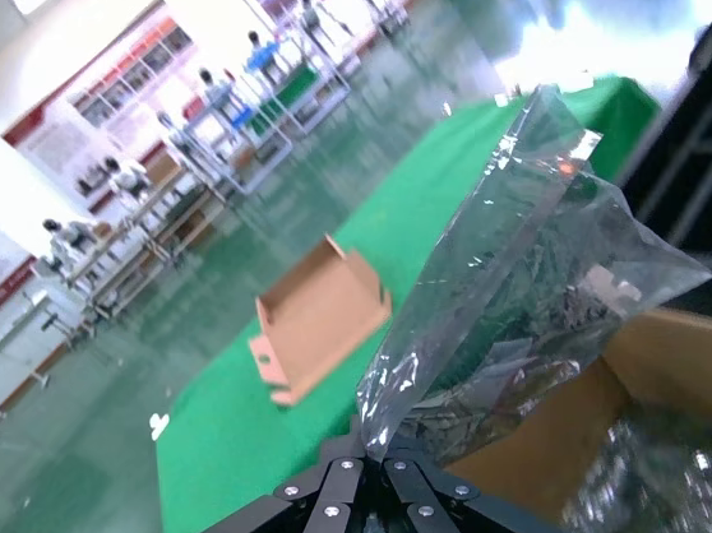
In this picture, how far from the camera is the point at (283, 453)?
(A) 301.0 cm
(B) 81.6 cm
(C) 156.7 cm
B
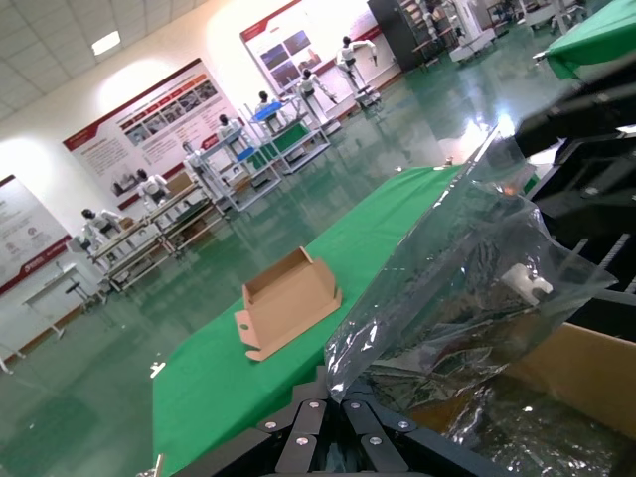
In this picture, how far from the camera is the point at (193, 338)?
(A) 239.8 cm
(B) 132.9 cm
B
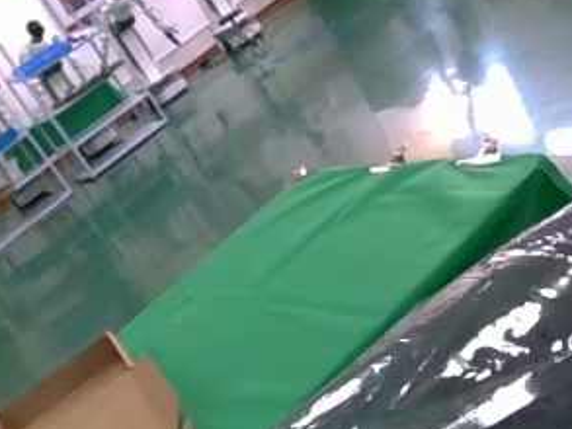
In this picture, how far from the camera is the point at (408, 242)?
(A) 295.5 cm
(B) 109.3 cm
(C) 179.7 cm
B
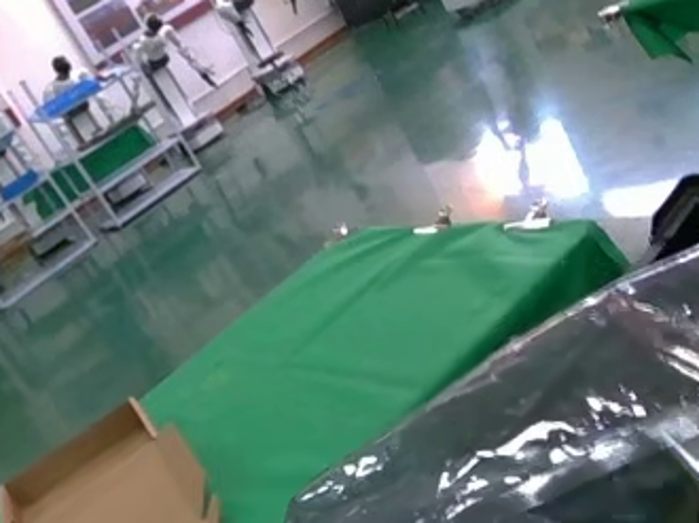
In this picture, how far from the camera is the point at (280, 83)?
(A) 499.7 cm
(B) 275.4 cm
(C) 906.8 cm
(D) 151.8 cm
C
